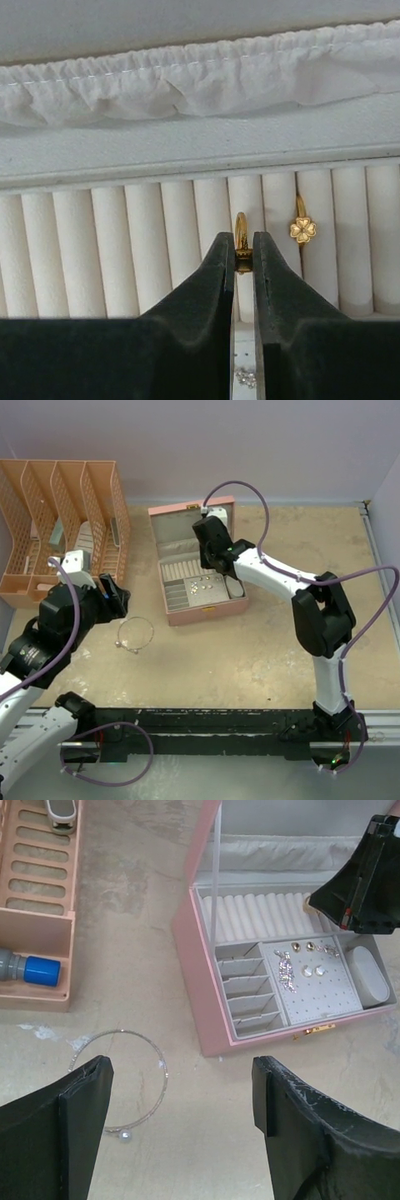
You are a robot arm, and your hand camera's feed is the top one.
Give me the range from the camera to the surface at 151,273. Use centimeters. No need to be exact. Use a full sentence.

The camera sees the surface at 151,273 at a depth of 18 cm.

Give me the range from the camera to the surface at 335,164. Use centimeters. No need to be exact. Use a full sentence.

The camera sees the surface at 335,164 at a depth of 16 cm.

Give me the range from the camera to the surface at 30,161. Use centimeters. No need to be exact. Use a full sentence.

The camera sees the surface at 30,161 at a depth of 17 cm.

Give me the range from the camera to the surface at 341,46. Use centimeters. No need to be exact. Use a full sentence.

The camera sees the surface at 341,46 at a depth of 11 cm.

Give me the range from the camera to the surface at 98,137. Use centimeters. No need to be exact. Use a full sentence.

The camera sees the surface at 98,137 at a depth of 16 cm.

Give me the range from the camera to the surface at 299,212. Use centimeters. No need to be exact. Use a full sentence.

The camera sees the surface at 299,212 at a depth of 17 cm.

